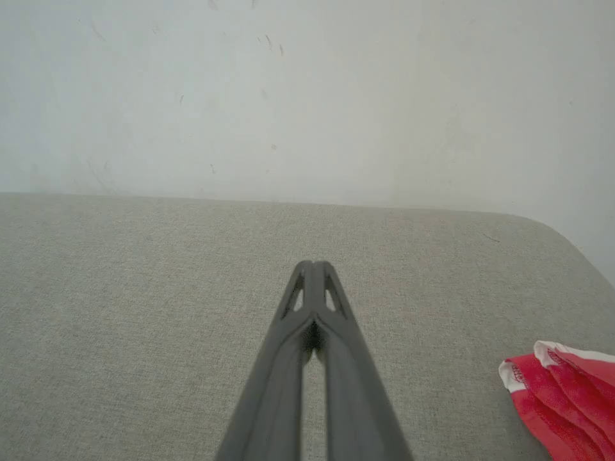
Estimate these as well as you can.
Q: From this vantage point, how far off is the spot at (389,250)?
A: 36.8 centimeters.
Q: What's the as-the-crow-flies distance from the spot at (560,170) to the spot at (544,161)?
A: 3.8 centimeters.
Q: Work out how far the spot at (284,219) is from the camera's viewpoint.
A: 43.0 centimeters.
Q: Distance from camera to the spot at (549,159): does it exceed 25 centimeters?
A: Yes.
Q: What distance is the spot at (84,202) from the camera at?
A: 49.2 centimeters.
